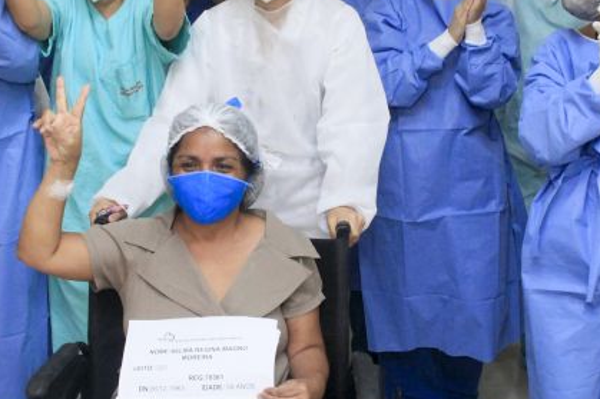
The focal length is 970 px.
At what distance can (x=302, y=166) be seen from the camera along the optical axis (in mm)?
2362

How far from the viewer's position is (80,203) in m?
2.30

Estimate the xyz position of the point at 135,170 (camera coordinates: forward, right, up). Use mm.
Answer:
(2160, -370, 64)

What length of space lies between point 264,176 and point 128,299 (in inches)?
14.3

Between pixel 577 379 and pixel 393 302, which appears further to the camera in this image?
pixel 393 302

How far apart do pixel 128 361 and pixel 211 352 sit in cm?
15

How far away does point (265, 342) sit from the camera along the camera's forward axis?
1764 millimetres

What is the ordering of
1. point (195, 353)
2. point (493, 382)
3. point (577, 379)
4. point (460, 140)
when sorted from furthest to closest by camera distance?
1. point (493, 382)
2. point (460, 140)
3. point (577, 379)
4. point (195, 353)

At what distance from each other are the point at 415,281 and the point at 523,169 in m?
0.56

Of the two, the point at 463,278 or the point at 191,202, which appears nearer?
the point at 191,202

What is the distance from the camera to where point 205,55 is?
2352 millimetres

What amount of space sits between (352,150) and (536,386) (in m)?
0.67

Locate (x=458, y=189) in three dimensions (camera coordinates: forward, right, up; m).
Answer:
(2.62, 0.42, 0.03)

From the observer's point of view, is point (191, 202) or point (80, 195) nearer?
point (191, 202)

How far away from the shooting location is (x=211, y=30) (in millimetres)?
2373

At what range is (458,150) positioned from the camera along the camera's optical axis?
8.53 ft

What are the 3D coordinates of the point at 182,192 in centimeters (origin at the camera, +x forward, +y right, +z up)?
(180, -22, 1)

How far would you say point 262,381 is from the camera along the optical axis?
1.75m

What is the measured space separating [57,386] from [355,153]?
33.7 inches

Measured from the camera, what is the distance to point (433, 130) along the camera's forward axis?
258 cm

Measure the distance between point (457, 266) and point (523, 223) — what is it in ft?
1.02

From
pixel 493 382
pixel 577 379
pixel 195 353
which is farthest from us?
pixel 493 382

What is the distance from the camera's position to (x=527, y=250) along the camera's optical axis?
2.20 meters
